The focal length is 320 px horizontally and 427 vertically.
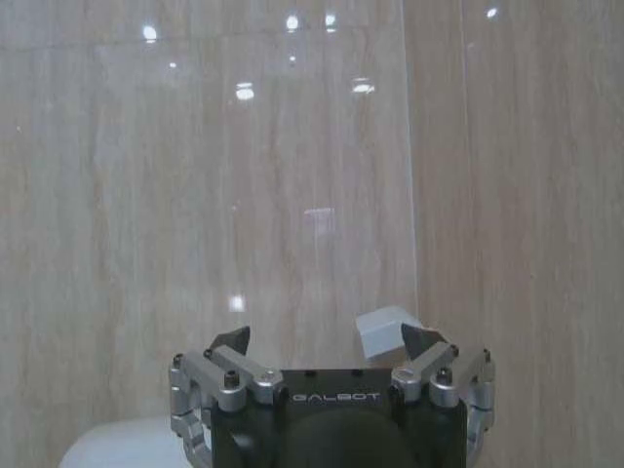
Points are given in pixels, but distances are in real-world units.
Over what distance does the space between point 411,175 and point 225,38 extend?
0.474 m

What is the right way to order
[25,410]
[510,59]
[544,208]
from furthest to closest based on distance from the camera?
[25,410] → [510,59] → [544,208]

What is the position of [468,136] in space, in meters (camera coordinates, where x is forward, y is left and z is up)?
(0.473, -0.231, 0.115)

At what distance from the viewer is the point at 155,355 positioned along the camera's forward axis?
2.216ft

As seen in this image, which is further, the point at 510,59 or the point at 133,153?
the point at 133,153

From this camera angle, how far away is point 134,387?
2.199 feet

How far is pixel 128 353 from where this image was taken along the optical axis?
675mm

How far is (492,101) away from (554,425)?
0.960 ft

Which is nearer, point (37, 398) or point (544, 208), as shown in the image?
point (544, 208)

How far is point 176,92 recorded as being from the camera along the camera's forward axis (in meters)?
0.698

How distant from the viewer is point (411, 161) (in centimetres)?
69.0

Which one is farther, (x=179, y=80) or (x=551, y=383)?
(x=179, y=80)

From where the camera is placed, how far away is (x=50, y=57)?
695mm

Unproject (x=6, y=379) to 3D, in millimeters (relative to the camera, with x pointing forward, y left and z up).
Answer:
(661, 655, -225)

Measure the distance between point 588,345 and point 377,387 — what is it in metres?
0.274

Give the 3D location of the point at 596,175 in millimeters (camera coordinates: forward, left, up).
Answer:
(265, -239, 40)

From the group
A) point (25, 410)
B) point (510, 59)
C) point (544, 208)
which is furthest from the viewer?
point (25, 410)

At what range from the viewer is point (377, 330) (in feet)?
1.800

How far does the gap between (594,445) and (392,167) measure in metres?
0.488

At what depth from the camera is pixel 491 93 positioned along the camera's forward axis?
1.334ft

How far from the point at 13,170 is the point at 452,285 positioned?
934 mm

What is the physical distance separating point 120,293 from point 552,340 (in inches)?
29.99

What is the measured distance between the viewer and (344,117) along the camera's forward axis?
2.289ft
